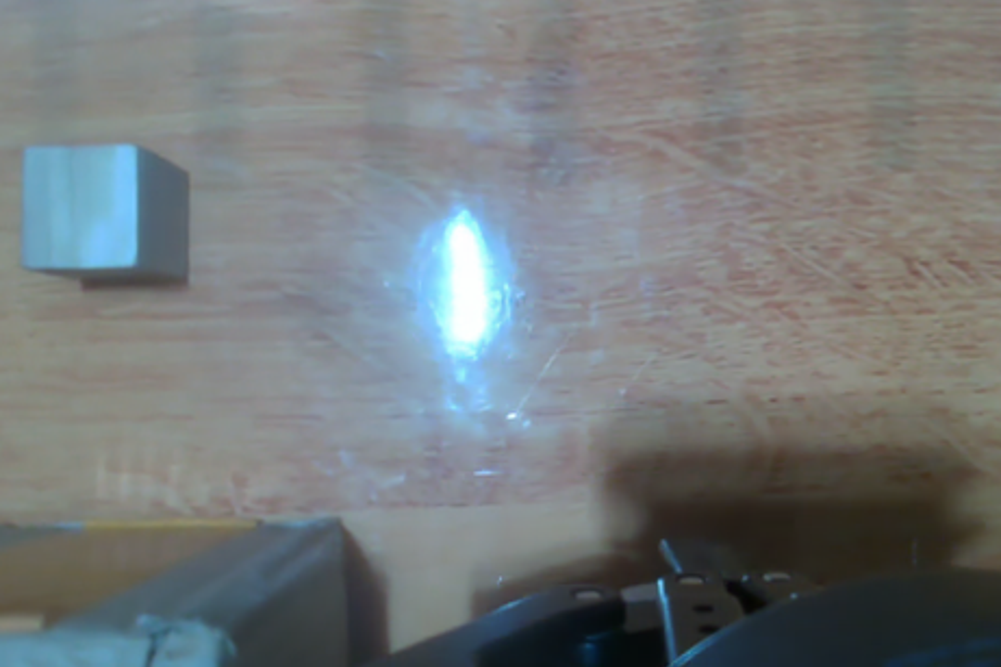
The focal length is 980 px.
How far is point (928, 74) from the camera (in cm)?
26.5
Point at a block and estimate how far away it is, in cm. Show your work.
Pixel: (105, 190)
Endpoints: (24, 212), (187, 212)
Apparent size = 187 - 24 = 163 px
True size ≈ 3.9 cm
Depth = focal length · true size / apparent size = 980 · 3.9 / 163 = 23.4 cm
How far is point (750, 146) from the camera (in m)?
0.264
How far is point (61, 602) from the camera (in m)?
0.169
